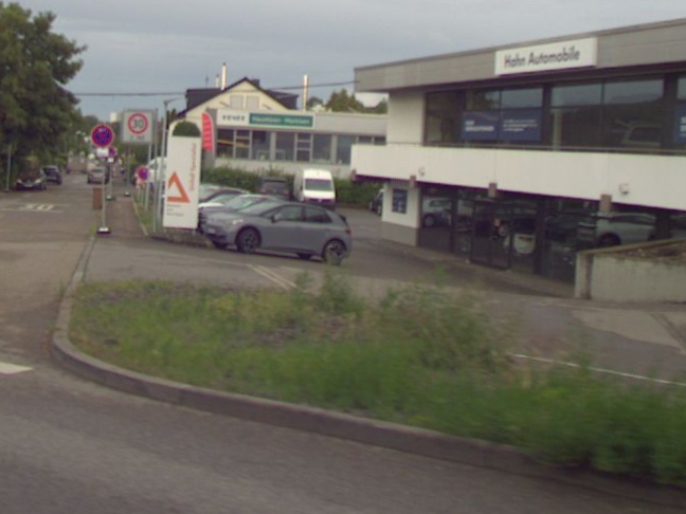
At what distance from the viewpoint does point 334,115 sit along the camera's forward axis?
7777 cm

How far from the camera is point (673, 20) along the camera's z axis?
2698 cm

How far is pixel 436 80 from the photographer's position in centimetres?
3892

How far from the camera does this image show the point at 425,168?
39.9 metres

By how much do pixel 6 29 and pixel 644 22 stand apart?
47.8 metres

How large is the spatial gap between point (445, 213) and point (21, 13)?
34.3m

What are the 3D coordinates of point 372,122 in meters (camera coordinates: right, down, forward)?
(2.03, -9.68, 78.30)

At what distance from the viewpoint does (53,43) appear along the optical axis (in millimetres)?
67365

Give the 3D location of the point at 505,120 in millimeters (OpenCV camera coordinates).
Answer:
(5573, -4715, 38135)

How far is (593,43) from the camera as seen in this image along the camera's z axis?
98.5ft

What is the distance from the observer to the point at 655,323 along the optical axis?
16.2 meters

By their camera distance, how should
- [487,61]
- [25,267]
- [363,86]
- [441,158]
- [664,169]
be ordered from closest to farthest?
1. [25,267]
2. [664,169]
3. [487,61]
4. [441,158]
5. [363,86]

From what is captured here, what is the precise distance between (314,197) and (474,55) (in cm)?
2794

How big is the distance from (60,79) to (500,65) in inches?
1668

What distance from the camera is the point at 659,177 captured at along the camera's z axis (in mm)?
27849

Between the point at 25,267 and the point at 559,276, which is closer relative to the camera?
the point at 25,267

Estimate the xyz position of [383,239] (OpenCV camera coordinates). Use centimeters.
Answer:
(165, -82, 4734)

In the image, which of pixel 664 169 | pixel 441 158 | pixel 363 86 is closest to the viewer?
pixel 664 169

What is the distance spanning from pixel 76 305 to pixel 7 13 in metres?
59.2

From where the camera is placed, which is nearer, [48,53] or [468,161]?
[468,161]

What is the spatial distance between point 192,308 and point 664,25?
20.4 m

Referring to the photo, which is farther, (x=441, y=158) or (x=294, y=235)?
(x=441, y=158)

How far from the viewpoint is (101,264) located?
17.3 meters
